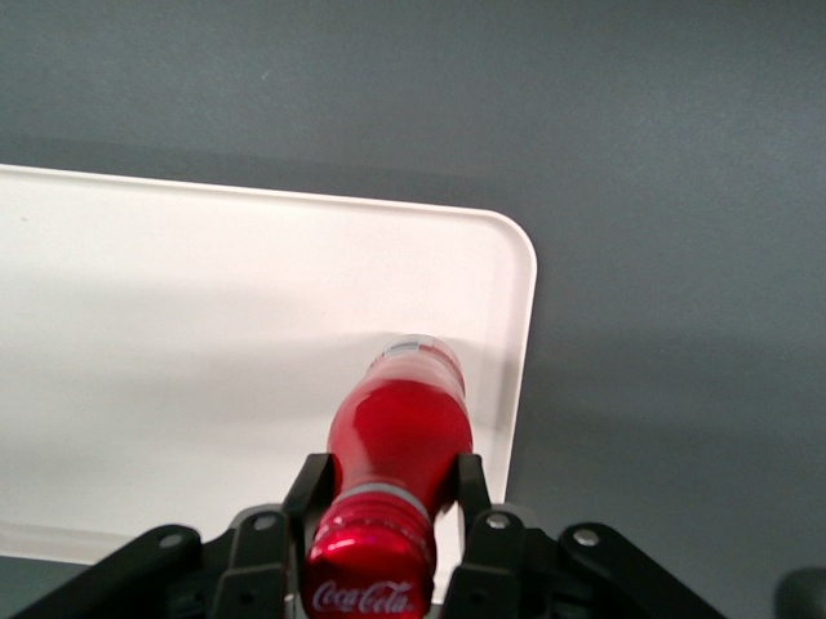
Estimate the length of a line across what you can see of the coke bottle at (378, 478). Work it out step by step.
True size: about 3.3 cm
Edge pixels: (334, 471), (448, 490)
Apparent size = sqrt((448 - 334)^2 + (490 - 471)^2) = 116 px
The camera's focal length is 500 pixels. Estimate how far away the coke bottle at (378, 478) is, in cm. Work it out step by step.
Distance = focal length * true size / apparent size = 500 * 3.3 / 116 = 14.2 cm
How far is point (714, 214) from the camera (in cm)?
30.3
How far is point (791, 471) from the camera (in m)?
0.334
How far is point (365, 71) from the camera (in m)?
0.292
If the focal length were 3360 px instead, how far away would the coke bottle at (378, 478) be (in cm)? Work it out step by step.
Distance = focal length * true size / apparent size = 3360 * 3.3 / 116 = 95.6 cm
